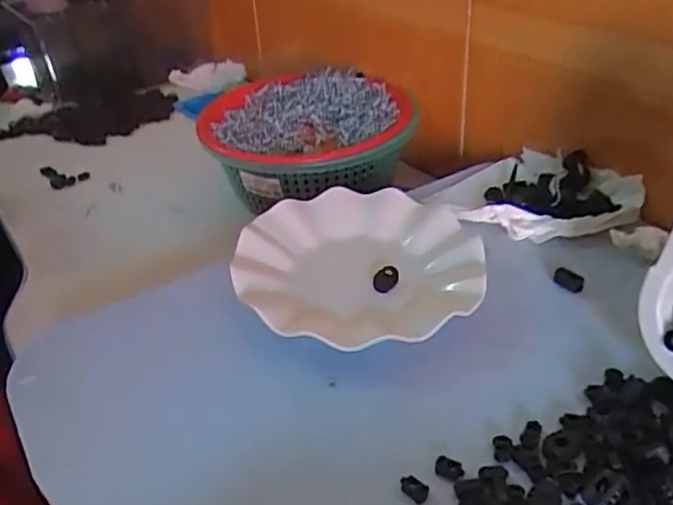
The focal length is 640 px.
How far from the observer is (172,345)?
0.429 metres

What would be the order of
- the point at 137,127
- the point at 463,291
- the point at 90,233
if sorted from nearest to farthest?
the point at 463,291, the point at 90,233, the point at 137,127

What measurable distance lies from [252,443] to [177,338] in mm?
93

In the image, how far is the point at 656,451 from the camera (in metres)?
0.333

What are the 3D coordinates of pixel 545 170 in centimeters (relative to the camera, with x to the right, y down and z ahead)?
(18.9, -7.4, 58.2)

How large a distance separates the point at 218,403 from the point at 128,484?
6.8 centimetres

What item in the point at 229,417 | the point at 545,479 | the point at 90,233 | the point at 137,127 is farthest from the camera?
the point at 137,127

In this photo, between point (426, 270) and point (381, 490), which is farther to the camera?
point (426, 270)

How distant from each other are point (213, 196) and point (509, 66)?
336 mm

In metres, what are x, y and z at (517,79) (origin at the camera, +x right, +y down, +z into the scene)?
(0.187, -0.179, 0.667)

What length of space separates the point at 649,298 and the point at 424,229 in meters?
0.181

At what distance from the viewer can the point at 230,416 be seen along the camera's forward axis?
0.395m

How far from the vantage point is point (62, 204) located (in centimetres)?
81.4

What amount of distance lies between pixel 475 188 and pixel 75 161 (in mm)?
609

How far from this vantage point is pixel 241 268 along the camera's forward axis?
0.482m

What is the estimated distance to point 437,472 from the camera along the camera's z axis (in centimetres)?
35.2

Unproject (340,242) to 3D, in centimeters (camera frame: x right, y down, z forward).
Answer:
(0.3, -0.8, 52.3)

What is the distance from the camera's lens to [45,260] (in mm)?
685

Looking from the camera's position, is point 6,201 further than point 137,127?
No

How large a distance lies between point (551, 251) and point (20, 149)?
2.644ft

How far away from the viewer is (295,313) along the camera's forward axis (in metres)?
0.442

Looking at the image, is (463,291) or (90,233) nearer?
(463,291)

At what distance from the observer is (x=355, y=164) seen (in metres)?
0.629
